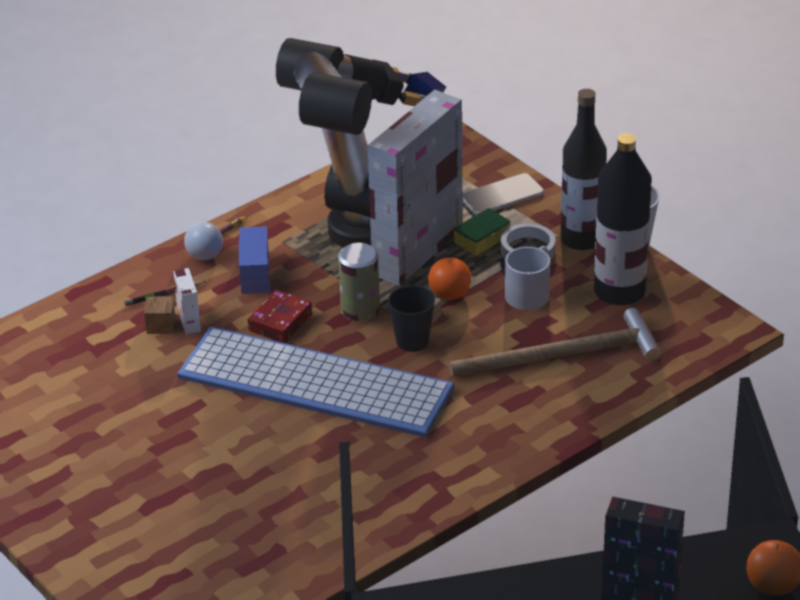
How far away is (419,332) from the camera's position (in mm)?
3794

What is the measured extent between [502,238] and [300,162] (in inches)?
59.28

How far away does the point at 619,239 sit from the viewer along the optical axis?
3.82 m

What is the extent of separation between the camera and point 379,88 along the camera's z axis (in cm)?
414.9

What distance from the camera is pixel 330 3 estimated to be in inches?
237.04

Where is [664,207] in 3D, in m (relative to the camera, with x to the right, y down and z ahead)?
(0.604, -0.211, 5.281)

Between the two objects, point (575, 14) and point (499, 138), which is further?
point (575, 14)

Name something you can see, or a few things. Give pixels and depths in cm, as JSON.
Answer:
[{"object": "phone", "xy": [502, 193], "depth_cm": 415.5}, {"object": "mug", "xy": [527, 277], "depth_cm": 386.2}]

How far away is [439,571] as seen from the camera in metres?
4.38

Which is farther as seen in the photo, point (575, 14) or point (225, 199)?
point (575, 14)

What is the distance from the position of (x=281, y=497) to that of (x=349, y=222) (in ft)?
2.17

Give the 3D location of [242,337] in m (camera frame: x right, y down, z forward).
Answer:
(-0.262, 0.062, 3.842)

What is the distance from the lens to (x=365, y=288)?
12.602 ft

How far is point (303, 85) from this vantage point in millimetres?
3798

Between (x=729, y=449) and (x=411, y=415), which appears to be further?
(x=729, y=449)

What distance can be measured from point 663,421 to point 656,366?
938mm

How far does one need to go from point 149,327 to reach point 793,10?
2.64m

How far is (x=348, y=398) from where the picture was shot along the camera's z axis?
146.02 inches
